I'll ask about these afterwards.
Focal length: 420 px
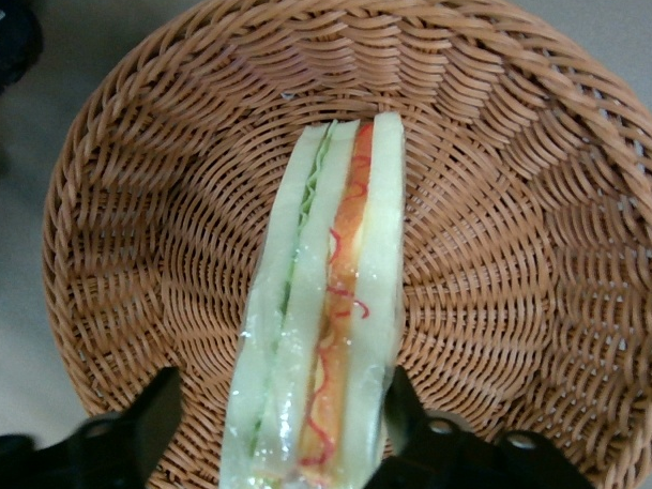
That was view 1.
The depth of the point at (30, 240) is 0.27 metres.
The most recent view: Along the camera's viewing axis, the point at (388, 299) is 0.14 metres out.
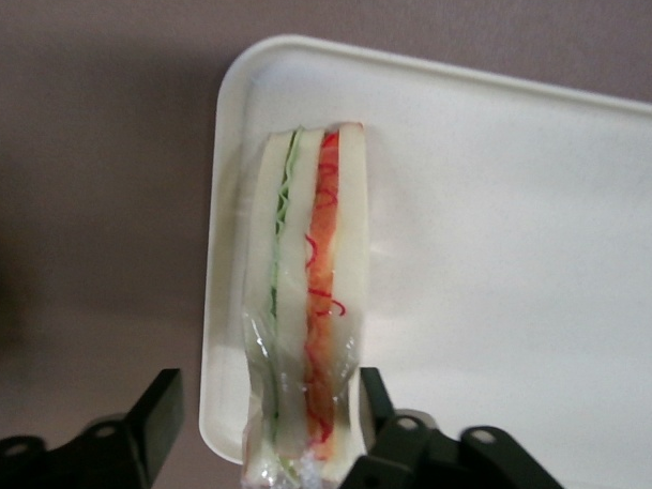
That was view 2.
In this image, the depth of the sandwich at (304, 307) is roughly 0.15 metres.
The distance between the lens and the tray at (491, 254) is 0.22 metres.
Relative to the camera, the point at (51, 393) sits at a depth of 0.28 metres.
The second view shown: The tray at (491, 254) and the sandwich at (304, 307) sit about 0.12 metres from each other.
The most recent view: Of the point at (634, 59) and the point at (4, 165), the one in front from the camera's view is the point at (634, 59).
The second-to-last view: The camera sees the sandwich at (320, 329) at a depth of 0.14 metres.
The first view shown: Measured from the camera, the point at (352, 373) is 0.13 metres away.
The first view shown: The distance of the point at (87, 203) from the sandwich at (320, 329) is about 0.14 metres.
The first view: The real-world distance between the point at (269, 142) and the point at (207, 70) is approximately 0.05 metres.
